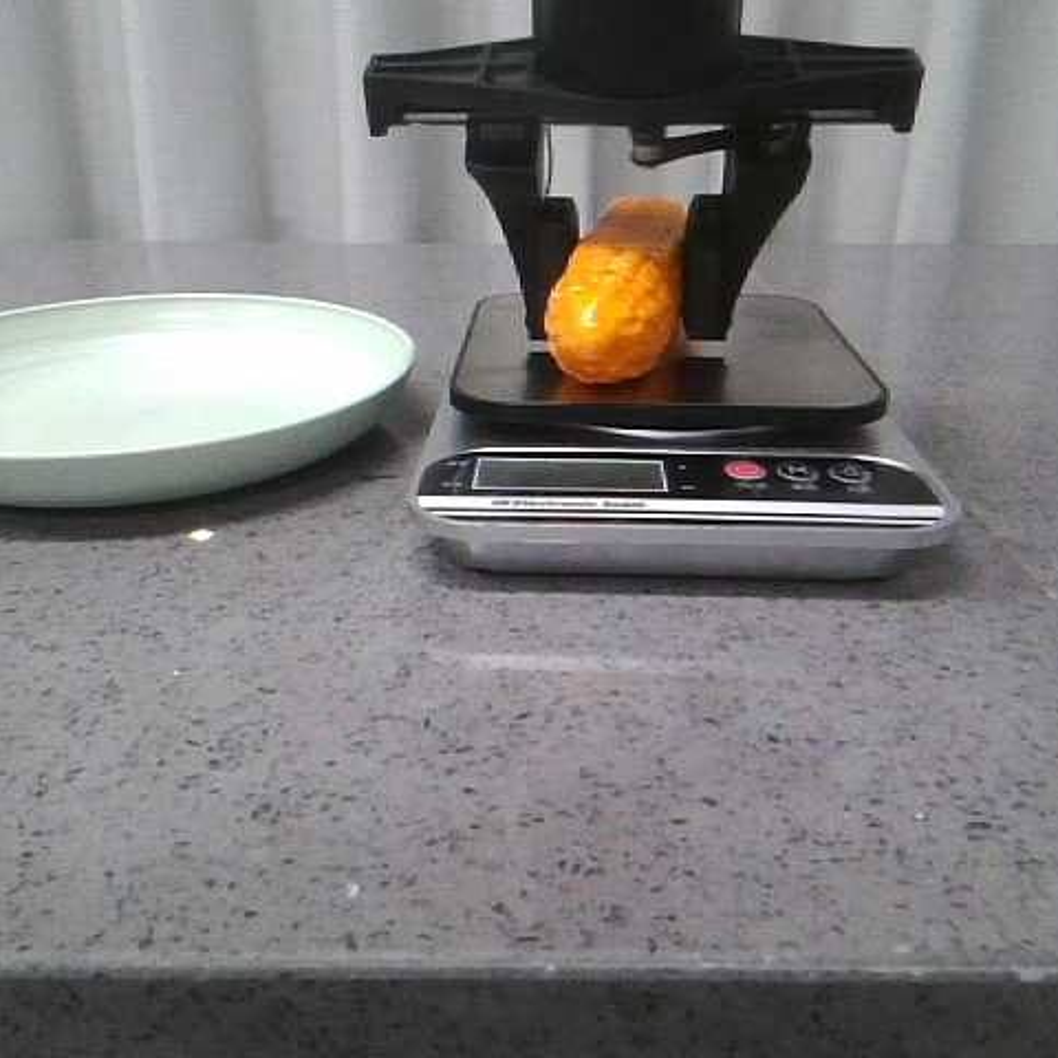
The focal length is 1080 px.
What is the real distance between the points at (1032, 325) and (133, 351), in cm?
68.1
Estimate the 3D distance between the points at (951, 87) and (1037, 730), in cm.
61.7
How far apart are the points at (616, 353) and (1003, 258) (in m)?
0.642
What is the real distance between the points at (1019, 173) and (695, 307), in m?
0.580
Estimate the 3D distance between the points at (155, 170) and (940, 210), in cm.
54.4
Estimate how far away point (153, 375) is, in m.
0.465
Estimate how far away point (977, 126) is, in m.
0.805
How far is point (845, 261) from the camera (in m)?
0.831
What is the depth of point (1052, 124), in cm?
79.5
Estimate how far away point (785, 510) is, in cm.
28.6
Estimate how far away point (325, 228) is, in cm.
82.0
